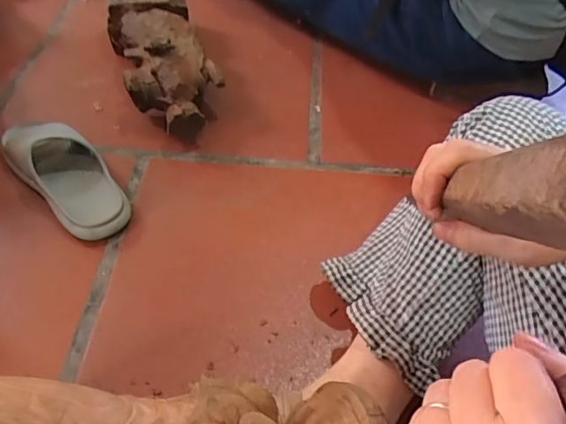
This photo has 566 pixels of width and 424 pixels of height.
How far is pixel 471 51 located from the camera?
74.5cm

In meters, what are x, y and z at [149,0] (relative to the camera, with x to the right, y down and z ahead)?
(-0.222, -0.351, 0.832)

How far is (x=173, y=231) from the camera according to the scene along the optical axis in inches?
25.79

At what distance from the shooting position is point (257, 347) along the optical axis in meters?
0.559

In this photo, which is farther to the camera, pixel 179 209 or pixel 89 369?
pixel 179 209

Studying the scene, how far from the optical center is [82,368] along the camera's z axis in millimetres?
530

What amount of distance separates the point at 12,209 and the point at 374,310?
1.637 feet

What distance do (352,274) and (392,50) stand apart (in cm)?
40.2

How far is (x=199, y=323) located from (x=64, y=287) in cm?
17.4

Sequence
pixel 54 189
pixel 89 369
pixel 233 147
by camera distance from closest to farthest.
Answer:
pixel 89 369 → pixel 54 189 → pixel 233 147

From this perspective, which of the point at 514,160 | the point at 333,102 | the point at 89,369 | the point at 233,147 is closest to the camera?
the point at 514,160

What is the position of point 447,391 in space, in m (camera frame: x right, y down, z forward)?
(0.077, 0.084, 0.236)

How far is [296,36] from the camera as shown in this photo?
942 mm

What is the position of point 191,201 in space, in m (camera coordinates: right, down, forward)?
(-0.125, -0.015, 0.684)

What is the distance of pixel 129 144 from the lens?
2.462 feet

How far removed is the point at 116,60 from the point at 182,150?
253 millimetres

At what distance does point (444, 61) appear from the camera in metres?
0.773

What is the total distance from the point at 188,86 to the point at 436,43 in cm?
37.2

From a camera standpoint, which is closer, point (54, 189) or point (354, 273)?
point (354, 273)

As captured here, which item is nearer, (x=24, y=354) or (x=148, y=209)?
(x=24, y=354)

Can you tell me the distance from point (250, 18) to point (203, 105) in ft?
0.942

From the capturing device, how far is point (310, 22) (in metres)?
0.884

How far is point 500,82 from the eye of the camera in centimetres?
80.1
